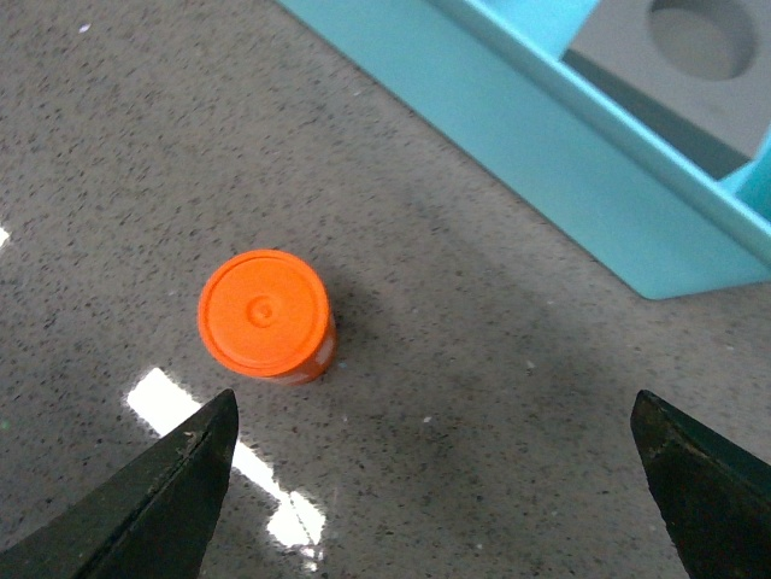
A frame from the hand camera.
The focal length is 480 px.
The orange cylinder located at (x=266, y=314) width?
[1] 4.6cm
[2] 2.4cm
1
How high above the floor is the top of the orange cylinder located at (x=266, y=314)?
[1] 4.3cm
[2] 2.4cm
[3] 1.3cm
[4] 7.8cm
4
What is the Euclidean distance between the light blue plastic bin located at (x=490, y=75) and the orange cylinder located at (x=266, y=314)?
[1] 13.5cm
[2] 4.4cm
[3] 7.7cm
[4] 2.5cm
1
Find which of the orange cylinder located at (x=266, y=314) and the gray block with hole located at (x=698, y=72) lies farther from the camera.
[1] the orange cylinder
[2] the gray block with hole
2
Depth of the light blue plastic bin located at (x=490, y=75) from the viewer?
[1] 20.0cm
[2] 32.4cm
1
